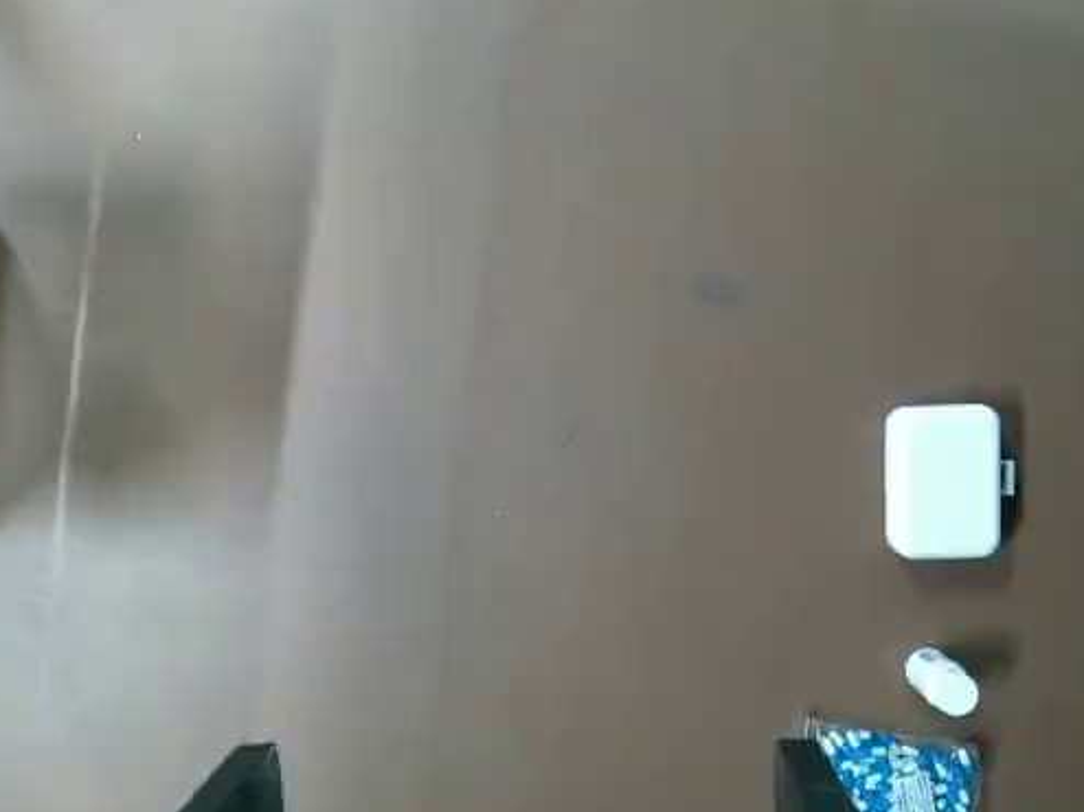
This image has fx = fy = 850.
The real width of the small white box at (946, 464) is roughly 0.08 metres.
